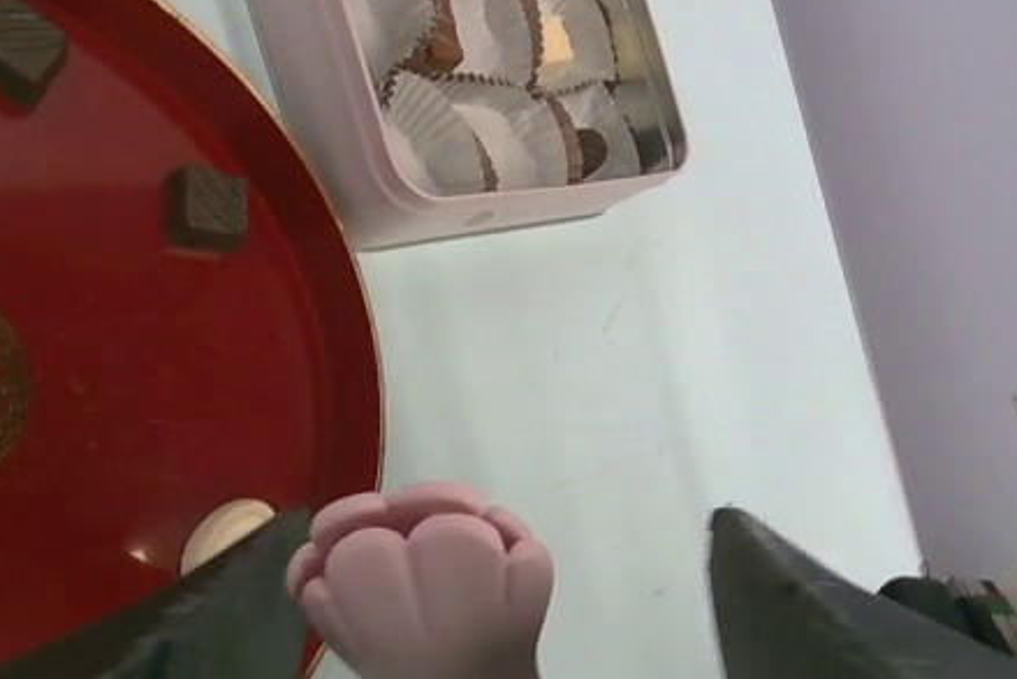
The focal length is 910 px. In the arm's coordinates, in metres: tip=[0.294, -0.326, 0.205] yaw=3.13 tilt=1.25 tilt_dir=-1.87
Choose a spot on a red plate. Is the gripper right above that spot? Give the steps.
Red plate: at (17, 395)
Spot straight below the gripper: (127, 601)
Gap right in the picture ~ -0.040 m
Gap up in the picture ~ 0.061 m
Picture right, in the arm's axes = (cos(yaw), sin(yaw)) = (cos(3.13), sin(3.13)) = (-1.000, 0.012)
Picture up, in the arm's axes = (-sin(yaw), cos(yaw)) = (-0.012, -1.000)
Move = gap right * picture right + gap up * picture up = -0.040 * (-1.000, 0.012) + 0.061 * (-0.012, -1.000) = (0.039, -0.061) m
Target = tip + move = (0.294, -0.326) + (0.039, -0.061) = (0.333, -0.387) m
Length of the move = sqrt(0.039**2 + (-0.061)**2) = 0.072 m
Lined up (within 0.02 m)? 0.072 >= 0.02, so no
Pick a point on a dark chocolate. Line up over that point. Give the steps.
Dark chocolate: at (12, 47)
Spot straight below the gripper: (127, 601)
Gap right in the picture ~ -0.059 m
Gap up in the picture ~ 0.167 m
Picture right, in the arm's axes = (cos(yaw), sin(yaw)) = (cos(3.13), sin(3.13)) = (-1.000, 0.012)
Picture up, in the arm's axes = (-sin(yaw), cos(yaw)) = (-0.012, -1.000)
Move = gap right * picture right + gap up * picture up = -0.059 * (-1.000, 0.012) + 0.167 * (-0.012, -1.000) = (0.057, -0.168) m
Target = tip + move = (0.294, -0.326) + (0.057, -0.168) = (0.351, -0.494) m
Length of the move = sqrt(0.057**2 + (-0.168)**2) = 0.177 m
Lined up already (within 0.02 m)? 0.177 >= 0.02, so no
